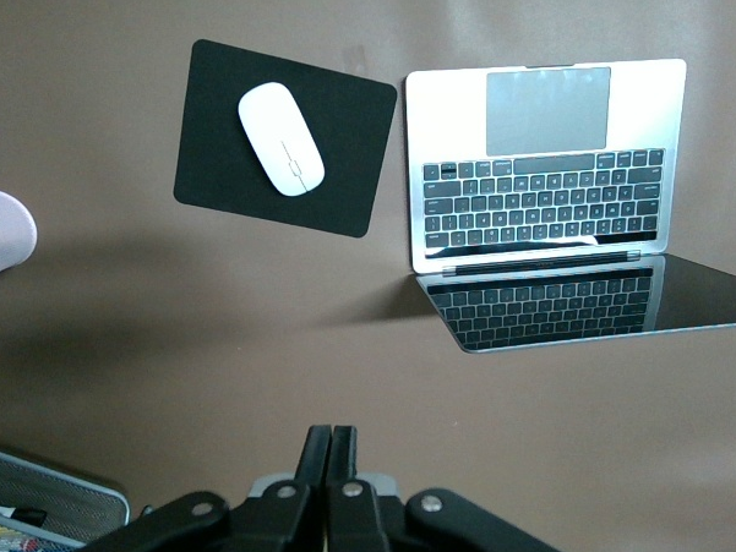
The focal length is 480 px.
The camera depth at the point at (396, 213) is 52 centimeters.
The camera depth at the point at (555, 129) is 50 centimeters.
The camera depth at the point at (652, 196) is 53 centimeters.
The camera depth at the point at (257, 130) is 46 centimeters.
The camera depth at the point at (81, 306) is 51 centimeters.
